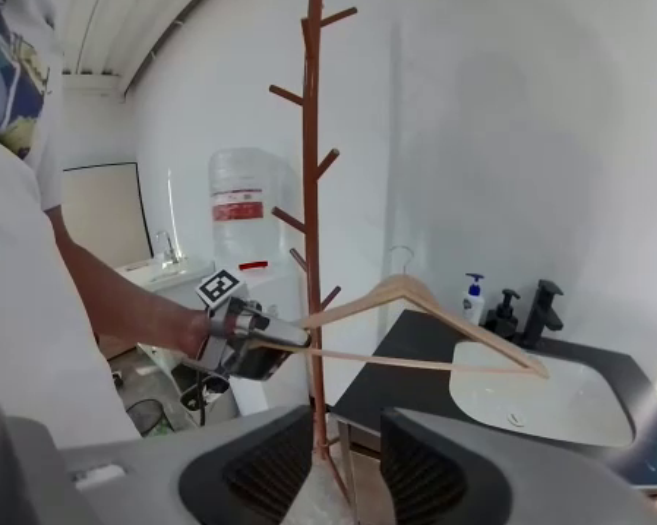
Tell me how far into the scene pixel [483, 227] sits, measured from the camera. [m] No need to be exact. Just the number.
0.55

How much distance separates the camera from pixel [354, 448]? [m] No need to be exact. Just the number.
0.32

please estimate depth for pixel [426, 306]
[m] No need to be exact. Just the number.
0.32

